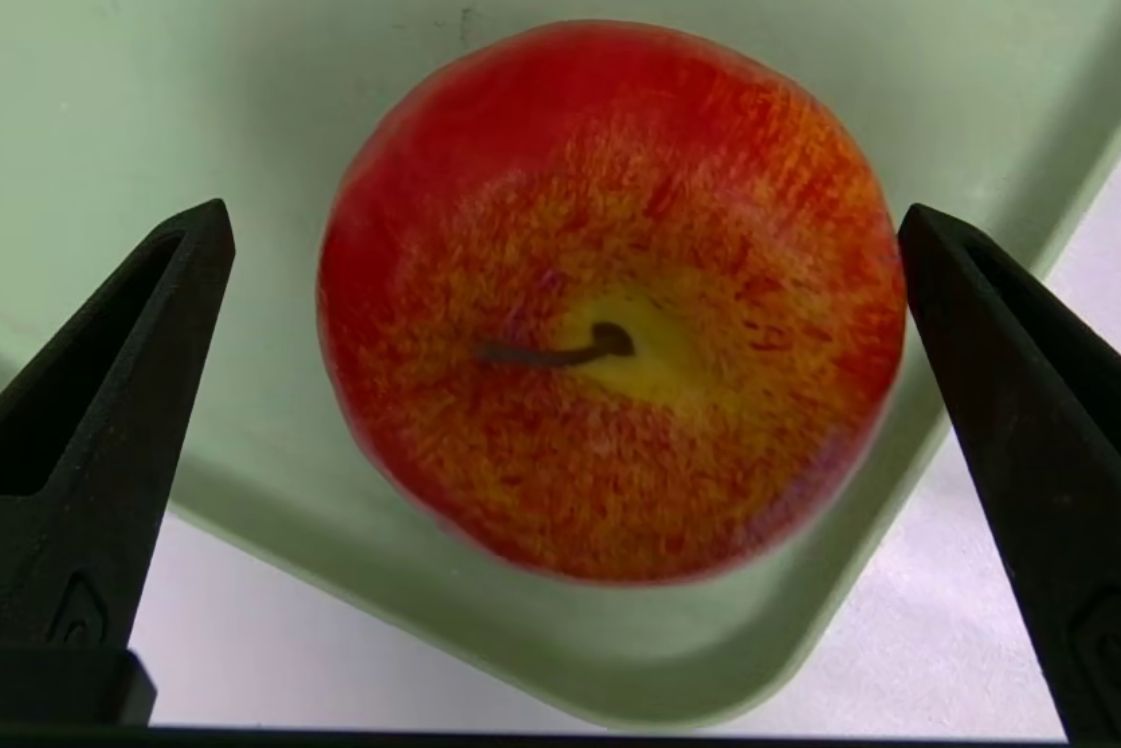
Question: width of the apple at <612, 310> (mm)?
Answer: 70

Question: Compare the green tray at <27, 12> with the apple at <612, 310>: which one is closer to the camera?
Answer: apple

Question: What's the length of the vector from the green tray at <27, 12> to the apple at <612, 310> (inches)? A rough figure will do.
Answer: 6

